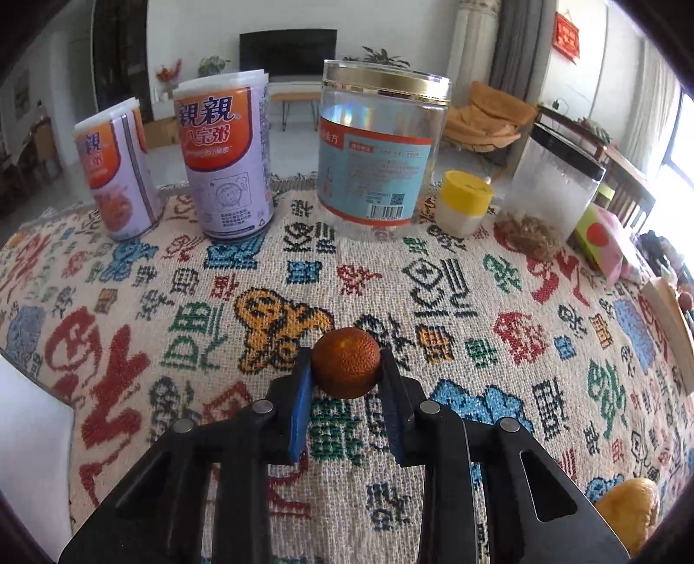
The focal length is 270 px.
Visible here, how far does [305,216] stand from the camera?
22.0cm

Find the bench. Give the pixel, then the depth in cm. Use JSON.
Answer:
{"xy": [296, 97], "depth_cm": 179.7}

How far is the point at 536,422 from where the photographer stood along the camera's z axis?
0.114 metres

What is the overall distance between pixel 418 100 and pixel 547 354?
0.189 m

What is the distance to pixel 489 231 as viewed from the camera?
0.232 meters

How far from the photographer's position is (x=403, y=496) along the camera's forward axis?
0.299 feet

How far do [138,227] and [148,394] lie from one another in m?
0.155

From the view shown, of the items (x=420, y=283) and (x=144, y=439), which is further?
(x=420, y=283)

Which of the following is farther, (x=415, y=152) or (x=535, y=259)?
(x=535, y=259)

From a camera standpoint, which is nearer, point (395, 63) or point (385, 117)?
point (385, 117)

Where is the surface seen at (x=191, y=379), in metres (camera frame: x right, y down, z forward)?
(-0.081, 0.049, 0.120)

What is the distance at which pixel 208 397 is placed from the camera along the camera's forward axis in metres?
0.115

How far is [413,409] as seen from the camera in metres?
0.078

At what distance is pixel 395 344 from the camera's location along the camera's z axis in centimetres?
14.6

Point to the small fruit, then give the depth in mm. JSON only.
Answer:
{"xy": [346, 362], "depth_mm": 104}

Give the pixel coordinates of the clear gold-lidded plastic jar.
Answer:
(378, 148)

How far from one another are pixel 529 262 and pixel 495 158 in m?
2.188

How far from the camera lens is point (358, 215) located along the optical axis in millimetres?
186

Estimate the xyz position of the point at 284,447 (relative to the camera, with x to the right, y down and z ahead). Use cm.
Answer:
(-1.6, 4.4, 6.4)

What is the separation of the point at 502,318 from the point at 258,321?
161 mm
